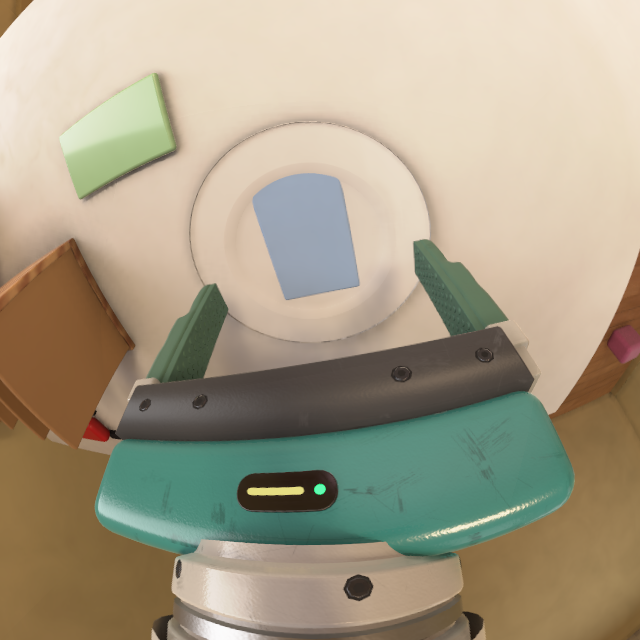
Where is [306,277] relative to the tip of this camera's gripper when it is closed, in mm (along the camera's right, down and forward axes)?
(-7, -7, 49)

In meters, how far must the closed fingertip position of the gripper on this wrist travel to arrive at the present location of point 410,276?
0.085

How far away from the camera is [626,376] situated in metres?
1.677

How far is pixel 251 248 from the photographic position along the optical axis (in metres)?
0.185

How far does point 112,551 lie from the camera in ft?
2.076

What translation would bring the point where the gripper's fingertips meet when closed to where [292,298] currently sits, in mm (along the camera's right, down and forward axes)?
(-18, 8, 61)

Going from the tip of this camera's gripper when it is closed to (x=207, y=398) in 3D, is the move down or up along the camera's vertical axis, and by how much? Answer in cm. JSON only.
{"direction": "down", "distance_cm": 4.4}

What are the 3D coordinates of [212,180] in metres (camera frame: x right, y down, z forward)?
(-0.067, -0.088, 0.151)

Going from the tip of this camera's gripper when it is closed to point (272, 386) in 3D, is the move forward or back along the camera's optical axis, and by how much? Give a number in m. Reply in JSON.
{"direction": "back", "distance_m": 0.086}

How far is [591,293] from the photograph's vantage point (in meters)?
0.215

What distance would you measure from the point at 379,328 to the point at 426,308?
0.147ft

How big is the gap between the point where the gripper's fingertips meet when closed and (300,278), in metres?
0.051

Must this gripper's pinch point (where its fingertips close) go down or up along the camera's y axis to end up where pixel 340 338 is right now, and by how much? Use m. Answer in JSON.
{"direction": "down", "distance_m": 0.040}

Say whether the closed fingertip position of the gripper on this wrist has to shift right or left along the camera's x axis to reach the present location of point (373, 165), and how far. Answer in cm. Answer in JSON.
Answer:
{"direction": "right", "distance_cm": 3.5}

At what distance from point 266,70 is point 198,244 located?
125mm

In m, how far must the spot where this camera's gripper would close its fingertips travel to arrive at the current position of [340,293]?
0.063

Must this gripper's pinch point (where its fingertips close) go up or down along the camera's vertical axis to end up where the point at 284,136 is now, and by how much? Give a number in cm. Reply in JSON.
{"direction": "up", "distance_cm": 8.2}

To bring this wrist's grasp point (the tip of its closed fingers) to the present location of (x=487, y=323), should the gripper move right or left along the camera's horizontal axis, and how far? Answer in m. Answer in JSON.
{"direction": "right", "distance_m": 0.058}

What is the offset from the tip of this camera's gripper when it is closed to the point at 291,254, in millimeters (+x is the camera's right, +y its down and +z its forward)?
(-17, -21, 38)

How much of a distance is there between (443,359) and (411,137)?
5.98 inches
